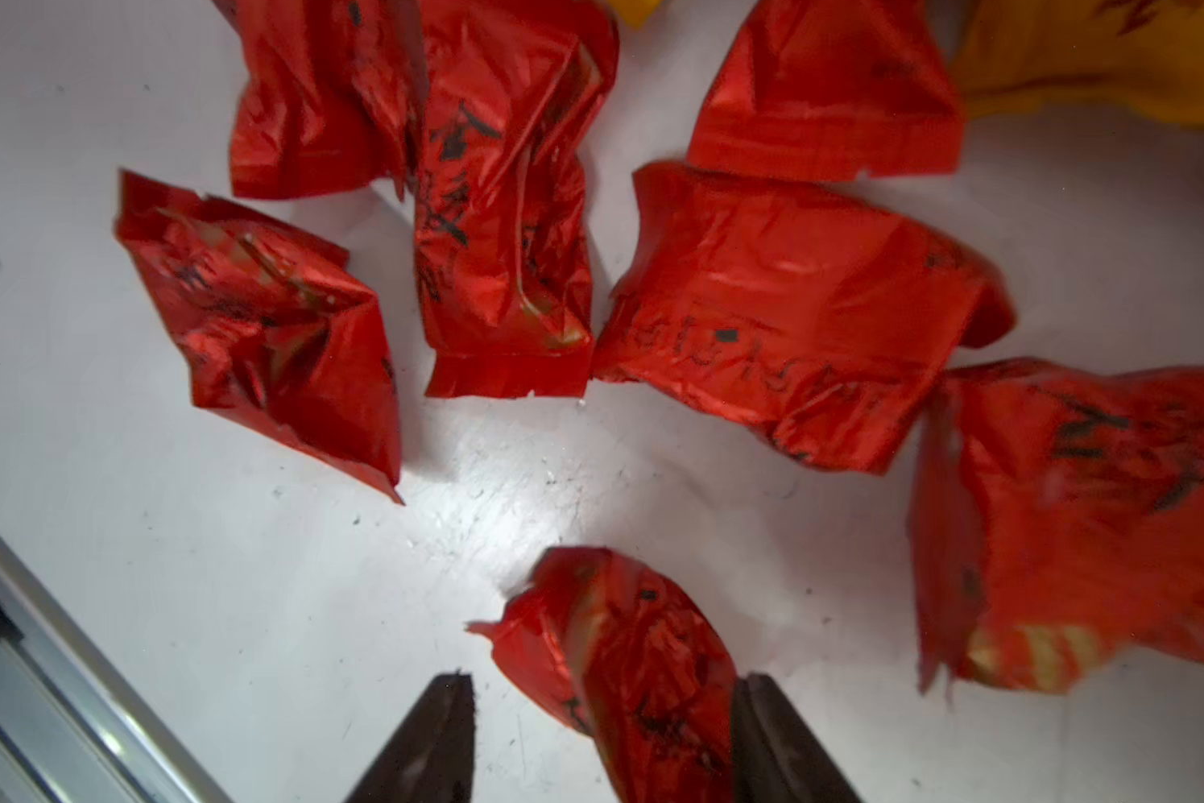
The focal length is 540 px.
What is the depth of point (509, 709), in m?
0.15
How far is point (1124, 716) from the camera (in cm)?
12.7
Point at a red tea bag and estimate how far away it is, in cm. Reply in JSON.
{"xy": [518, 43], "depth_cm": 12.3}
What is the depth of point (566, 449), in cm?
15.1
